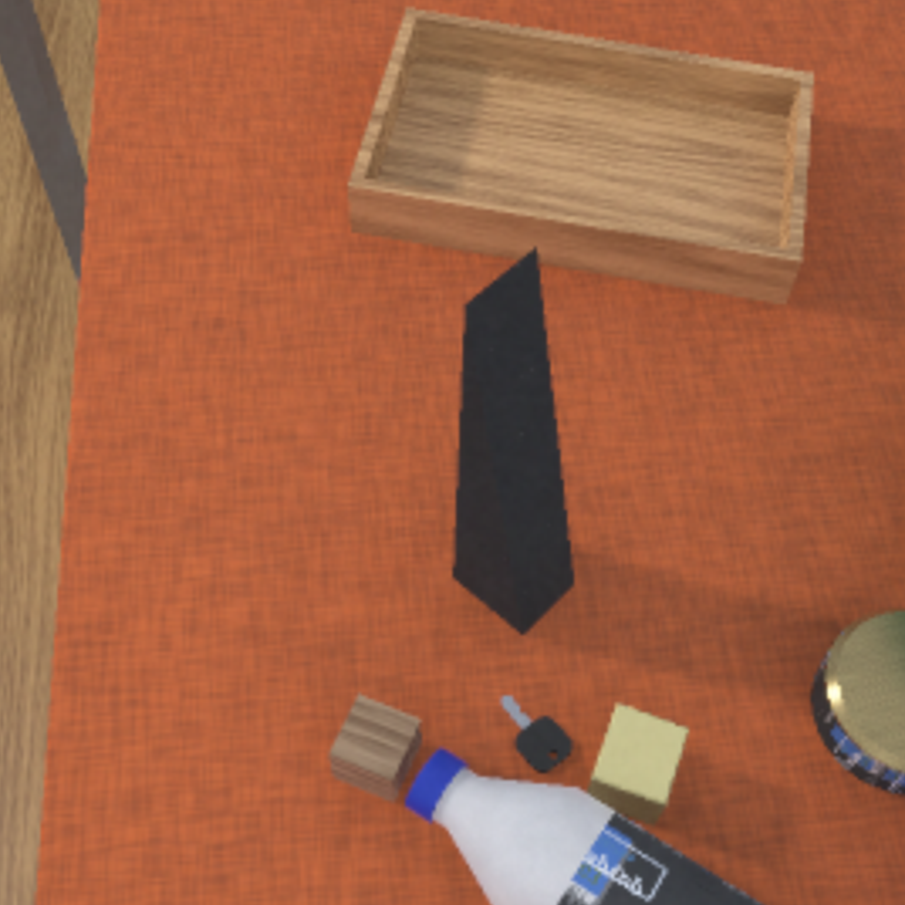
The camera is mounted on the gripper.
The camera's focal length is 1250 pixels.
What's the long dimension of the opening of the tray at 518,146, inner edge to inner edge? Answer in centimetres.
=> 25 cm
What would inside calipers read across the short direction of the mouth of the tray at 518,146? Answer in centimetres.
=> 15 cm
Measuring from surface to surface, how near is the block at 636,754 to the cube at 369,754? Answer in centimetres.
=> 8 cm
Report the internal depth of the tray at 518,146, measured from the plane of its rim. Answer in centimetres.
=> 3 cm
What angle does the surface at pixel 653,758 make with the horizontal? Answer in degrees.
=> 0°
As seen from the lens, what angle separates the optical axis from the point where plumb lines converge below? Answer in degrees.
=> 34°
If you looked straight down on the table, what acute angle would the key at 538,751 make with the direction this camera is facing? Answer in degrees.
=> 40°
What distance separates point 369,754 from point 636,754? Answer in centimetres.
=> 12 cm
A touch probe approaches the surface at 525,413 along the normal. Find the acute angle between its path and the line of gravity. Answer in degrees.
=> 77°
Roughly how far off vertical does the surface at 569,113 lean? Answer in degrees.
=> 90°
